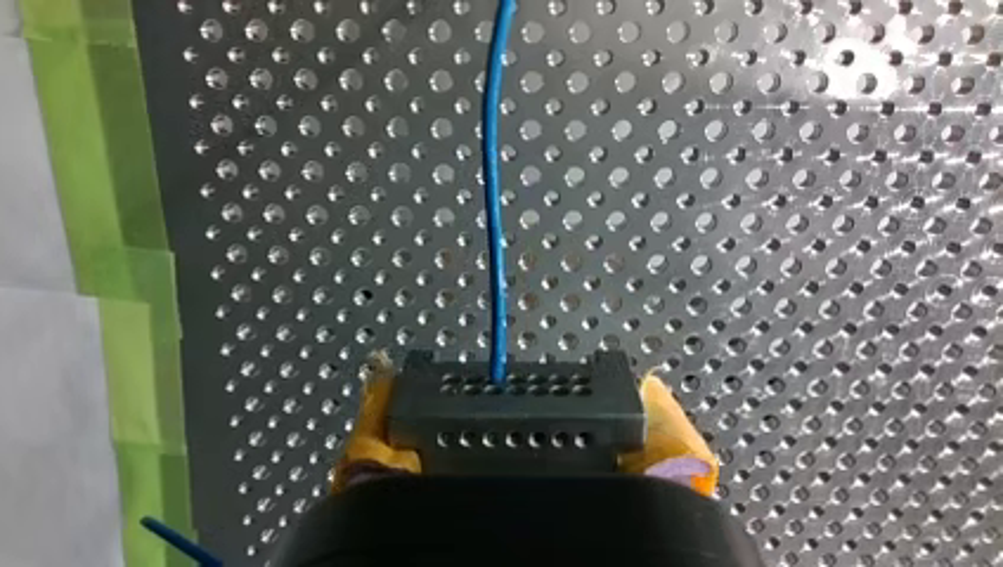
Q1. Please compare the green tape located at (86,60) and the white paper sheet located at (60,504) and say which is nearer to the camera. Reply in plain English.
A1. The green tape is closer to the camera.

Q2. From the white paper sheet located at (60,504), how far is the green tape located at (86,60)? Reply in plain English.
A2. Close to 246mm.

